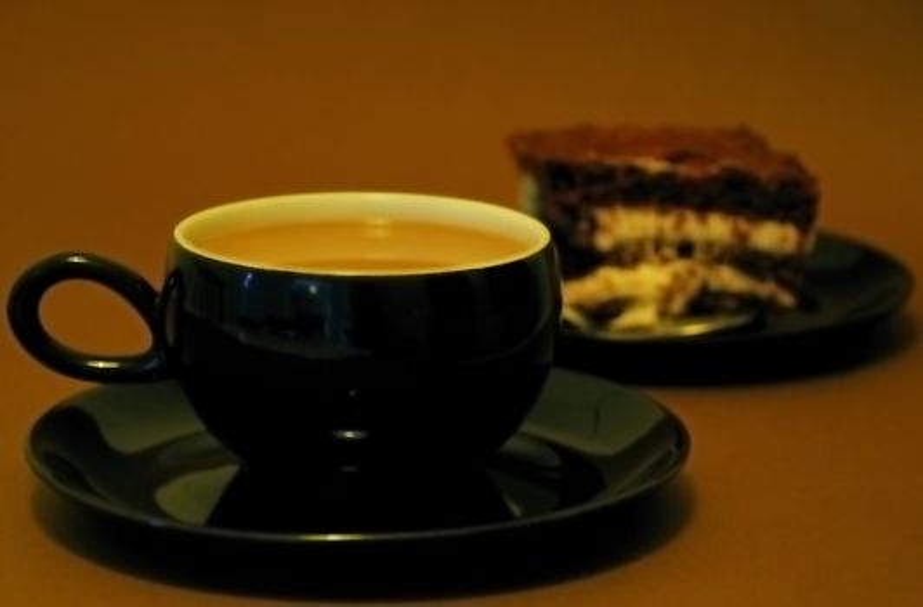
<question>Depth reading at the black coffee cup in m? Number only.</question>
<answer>0.666</answer>
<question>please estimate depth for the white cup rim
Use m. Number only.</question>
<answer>0.734</answer>
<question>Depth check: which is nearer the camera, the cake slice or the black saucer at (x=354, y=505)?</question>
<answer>black saucer</answer>
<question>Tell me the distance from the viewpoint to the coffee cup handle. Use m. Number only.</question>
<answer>0.699</answer>
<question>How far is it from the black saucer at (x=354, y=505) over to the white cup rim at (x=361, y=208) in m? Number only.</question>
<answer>0.084</answer>
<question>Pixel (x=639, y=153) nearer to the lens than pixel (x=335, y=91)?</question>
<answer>yes</answer>
